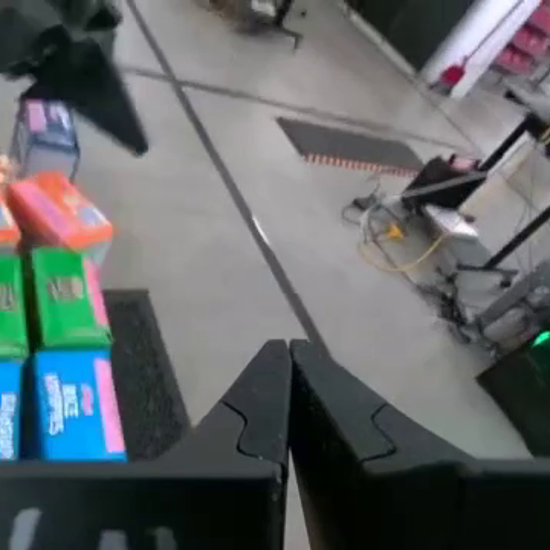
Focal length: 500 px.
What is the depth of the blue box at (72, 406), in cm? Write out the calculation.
True span ~ 4.0 cm
Endpoints: (37, 408), (116, 404)
Span in pixels = sqrt((116 - 37)**2 + (408 - 404)**2) = 79 px
Depth = focal length * true span / span in pixels = 500 * 4.0 / 79 = 25.3 cm
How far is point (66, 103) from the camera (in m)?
0.301
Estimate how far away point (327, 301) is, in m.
2.392
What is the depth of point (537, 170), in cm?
445.2
